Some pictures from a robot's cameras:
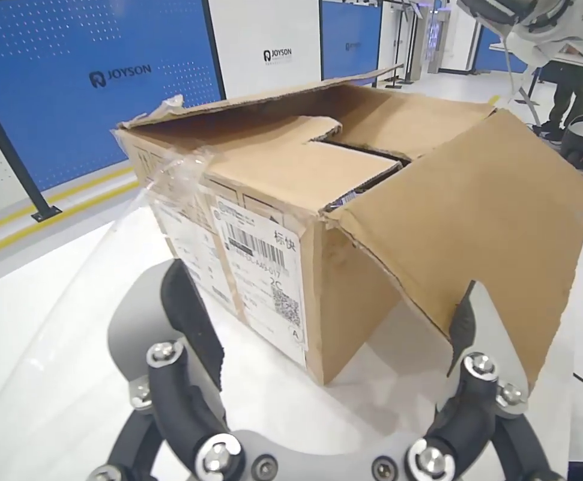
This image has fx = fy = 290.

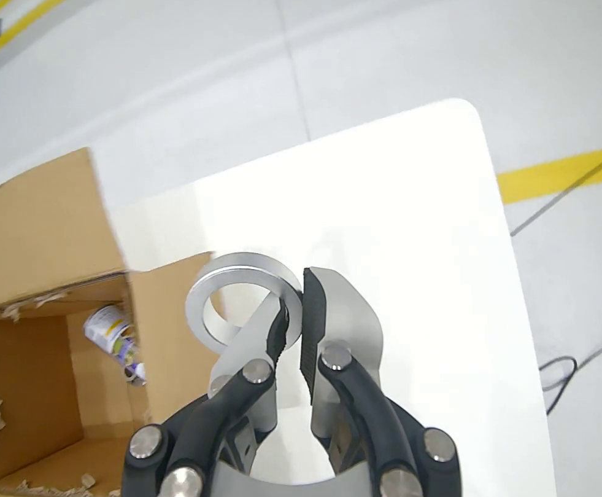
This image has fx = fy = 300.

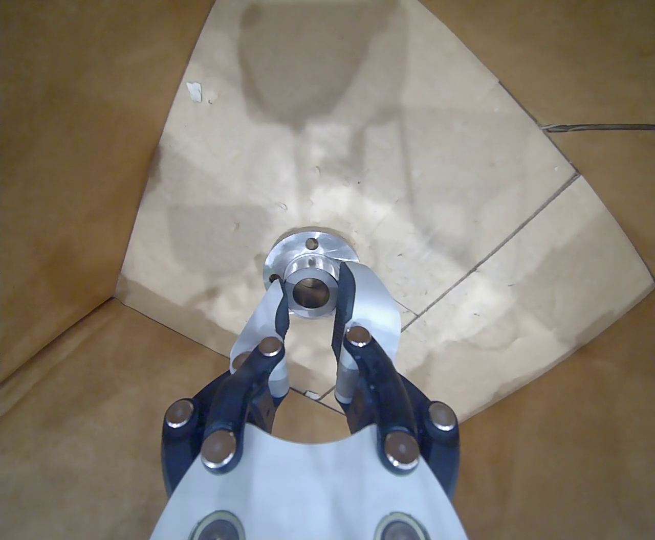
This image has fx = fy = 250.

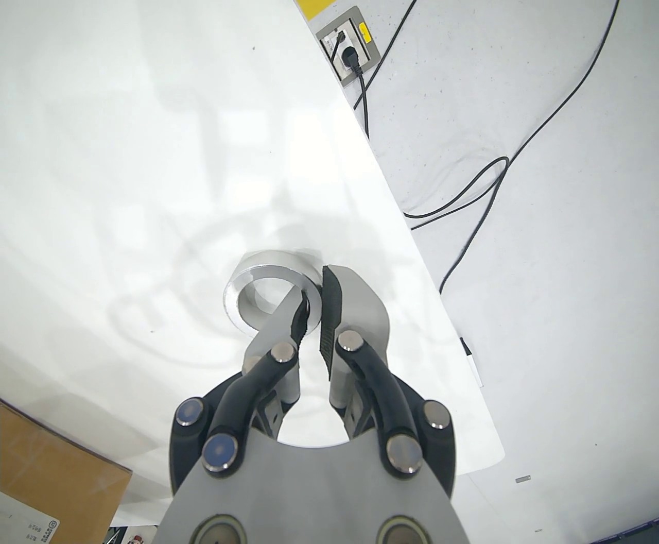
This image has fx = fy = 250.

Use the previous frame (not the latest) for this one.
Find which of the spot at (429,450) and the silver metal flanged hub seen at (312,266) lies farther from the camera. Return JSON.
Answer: {"result": "silver metal flanged hub seen at (312,266)"}
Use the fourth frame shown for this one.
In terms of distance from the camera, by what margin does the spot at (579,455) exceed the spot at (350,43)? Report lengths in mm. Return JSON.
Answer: {"result_mm": 760}
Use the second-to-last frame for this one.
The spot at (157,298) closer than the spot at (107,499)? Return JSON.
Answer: {"result": false}
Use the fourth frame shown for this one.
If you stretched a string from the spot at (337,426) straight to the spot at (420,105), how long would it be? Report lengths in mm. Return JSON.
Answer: {"result_mm": 662}
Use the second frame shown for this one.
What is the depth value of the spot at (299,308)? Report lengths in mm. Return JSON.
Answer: {"result_mm": 116}
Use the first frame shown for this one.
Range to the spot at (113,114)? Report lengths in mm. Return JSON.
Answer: {"result_mm": 1994}
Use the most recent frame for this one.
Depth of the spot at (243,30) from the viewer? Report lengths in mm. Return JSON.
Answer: {"result_mm": 76}
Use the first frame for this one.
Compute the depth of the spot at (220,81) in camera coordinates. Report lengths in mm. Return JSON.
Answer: {"result_mm": 2480}
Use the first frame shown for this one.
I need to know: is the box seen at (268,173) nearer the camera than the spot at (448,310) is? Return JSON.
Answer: {"result": false}
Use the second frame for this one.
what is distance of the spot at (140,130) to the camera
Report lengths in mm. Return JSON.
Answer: {"result_mm": 1298}
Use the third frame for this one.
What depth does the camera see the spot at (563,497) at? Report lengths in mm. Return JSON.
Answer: {"result_mm": 130}
